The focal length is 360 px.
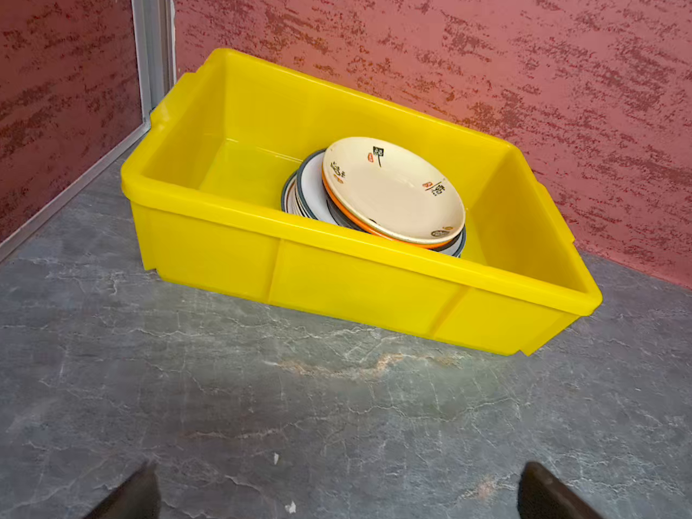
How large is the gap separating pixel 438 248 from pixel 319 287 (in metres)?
0.119

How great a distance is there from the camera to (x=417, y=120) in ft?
1.421

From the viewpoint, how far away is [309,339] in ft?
1.002

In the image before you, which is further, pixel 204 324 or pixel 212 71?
pixel 212 71

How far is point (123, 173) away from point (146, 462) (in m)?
0.167

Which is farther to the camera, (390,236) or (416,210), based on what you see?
(416,210)

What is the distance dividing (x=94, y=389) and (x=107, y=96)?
34.1 cm

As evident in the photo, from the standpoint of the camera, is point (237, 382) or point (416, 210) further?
point (416, 210)

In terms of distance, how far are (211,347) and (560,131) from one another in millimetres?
473

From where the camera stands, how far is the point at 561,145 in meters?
0.485

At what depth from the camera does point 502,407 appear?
1.042 ft

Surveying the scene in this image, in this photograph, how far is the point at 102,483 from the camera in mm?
201

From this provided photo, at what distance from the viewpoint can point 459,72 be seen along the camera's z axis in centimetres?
45.0

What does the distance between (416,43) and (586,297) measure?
0.320m

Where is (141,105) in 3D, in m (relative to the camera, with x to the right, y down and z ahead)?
(-0.278, -0.194, 0.498)

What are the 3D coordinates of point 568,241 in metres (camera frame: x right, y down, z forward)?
(0.203, -0.014, 0.338)

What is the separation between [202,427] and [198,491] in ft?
0.119

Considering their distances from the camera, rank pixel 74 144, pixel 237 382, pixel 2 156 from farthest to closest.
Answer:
pixel 74 144 > pixel 2 156 > pixel 237 382

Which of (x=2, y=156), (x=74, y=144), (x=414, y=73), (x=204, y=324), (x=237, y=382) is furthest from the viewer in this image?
(x=414, y=73)

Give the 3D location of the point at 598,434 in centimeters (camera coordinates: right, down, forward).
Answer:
(22.8, 14.9, 32.8)

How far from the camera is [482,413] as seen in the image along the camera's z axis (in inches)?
12.08

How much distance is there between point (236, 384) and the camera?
262mm

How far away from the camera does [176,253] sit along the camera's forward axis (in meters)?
0.275
